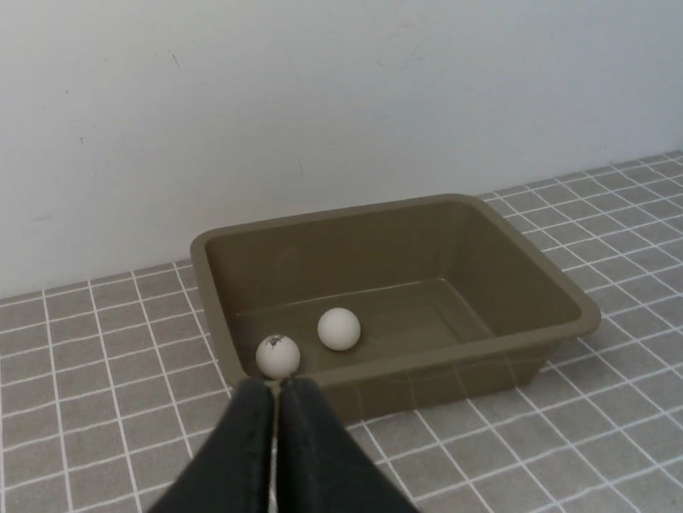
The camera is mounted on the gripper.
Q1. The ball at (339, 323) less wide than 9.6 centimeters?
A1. Yes.

